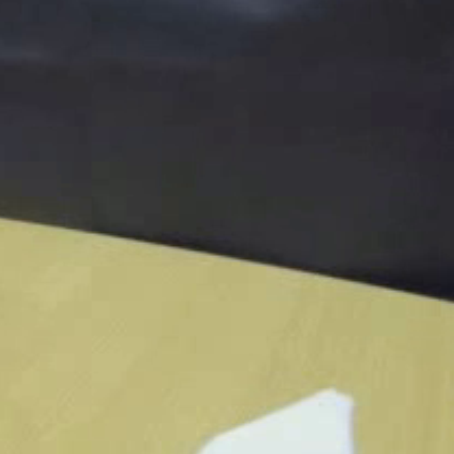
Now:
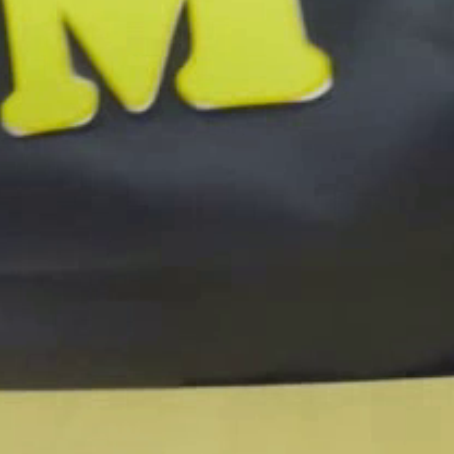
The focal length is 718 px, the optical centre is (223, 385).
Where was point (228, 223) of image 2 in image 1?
[161, 15]
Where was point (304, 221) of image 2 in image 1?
[249, 19]
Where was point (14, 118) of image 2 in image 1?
out of view
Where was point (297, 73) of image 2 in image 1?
out of view
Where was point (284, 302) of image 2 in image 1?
[218, 121]
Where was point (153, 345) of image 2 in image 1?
[67, 158]
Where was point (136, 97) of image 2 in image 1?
out of view
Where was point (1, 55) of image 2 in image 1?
out of view
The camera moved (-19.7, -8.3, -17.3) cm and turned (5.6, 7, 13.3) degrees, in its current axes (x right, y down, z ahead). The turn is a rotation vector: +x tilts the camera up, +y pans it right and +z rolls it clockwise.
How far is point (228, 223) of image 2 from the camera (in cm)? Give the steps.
In image 1: (161, 15)
Lens distortion: too large to triangulate
Depth ≈ 72.0 cm
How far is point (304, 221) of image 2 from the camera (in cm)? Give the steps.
In image 1: (249, 19)
Lens distortion: too large to triangulate
Depth ≈ 70.9 cm
